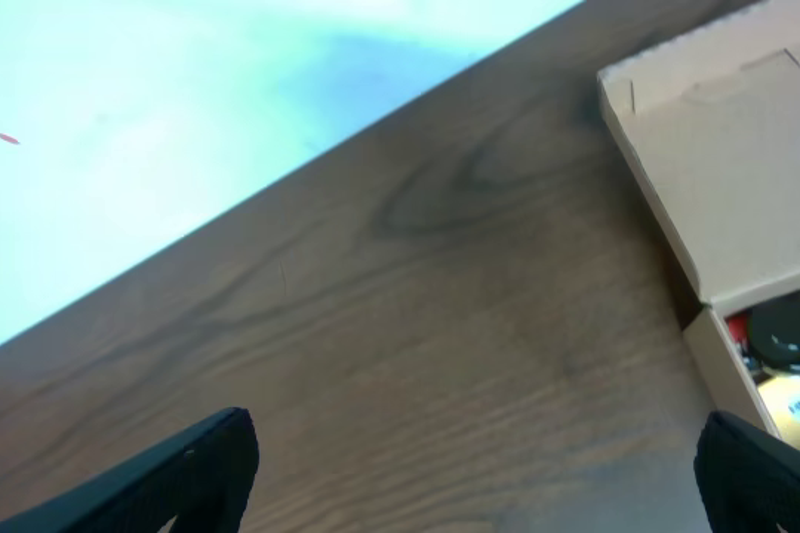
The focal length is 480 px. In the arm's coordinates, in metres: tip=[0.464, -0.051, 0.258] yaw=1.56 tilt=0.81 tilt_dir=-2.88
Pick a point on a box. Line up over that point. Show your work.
Box: at (772, 116)
Where the gripper would land: (568, 428)
Offset right in the image ≈ 0.130 m
Offset up in the image ≈ 0.171 m
Image right, in the arm's axes = (cos(yaw), sin(yaw)) = (cos(1.56), sin(1.56)) = (0.011, 1.000)
Image up, in the arm's axes = (-sin(yaw), cos(yaw)) = (-1.000, 0.011)
Move = offset right × image right + offset up × image up = 0.130 × (0.011, 1.000) + 0.171 × (-1.000, 0.011) = (-0.170, 0.132) m
Goal = tip + move = (0.464, -0.051) + (-0.170, 0.132) = (0.294, 0.081) m
Distance to move = √((-0.170)² + 0.132²) = 0.215 m
Lined up to begin with (within 0.02 m)? 0.215 ≥ 0.02, so no
